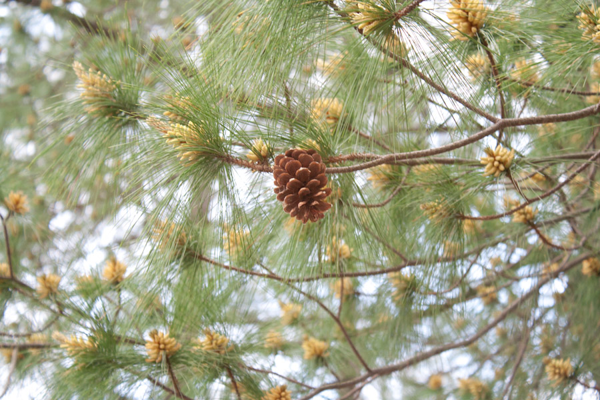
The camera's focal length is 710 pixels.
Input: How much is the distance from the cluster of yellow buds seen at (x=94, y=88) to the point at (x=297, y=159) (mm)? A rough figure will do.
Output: Somewhere around 275 mm.
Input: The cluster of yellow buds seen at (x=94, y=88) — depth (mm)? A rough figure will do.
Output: Around 718 mm.
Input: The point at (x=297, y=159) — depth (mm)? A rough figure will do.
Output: About 554 mm from the camera.
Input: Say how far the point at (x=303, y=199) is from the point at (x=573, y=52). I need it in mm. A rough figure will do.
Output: Somewhere around 271 mm.
